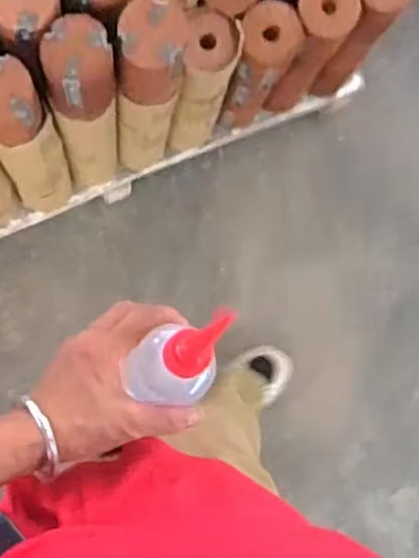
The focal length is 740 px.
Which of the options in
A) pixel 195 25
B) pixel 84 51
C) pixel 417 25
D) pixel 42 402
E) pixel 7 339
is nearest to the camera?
pixel 42 402

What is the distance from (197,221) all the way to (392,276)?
1.247 ft

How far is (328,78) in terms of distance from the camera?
1249 mm

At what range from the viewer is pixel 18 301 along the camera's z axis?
1.339 metres

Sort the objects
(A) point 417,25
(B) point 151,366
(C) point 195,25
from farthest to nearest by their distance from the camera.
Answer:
(A) point 417,25 → (C) point 195,25 → (B) point 151,366

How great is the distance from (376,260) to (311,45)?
49.7cm

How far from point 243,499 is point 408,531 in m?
1.079

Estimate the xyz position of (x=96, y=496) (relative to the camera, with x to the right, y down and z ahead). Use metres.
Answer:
(-0.071, 0.137, 0.449)

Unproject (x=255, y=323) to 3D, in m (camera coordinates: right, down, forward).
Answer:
(0.086, 0.086, 1.393)

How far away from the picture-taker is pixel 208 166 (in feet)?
4.667

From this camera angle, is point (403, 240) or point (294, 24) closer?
point (294, 24)

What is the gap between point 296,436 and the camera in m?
1.359

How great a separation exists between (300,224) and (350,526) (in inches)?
22.58

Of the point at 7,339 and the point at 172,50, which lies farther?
the point at 7,339

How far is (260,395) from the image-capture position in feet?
4.104

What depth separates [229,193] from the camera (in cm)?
141.4

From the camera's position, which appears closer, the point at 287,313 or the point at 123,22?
the point at 123,22

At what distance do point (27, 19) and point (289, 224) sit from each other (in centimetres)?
67.2

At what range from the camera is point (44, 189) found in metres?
1.209

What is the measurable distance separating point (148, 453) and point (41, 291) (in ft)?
2.950

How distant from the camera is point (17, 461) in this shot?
0.415 m

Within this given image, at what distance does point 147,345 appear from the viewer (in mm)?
490

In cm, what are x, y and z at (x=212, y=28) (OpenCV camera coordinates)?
(0.1, -31.2, 99.3)
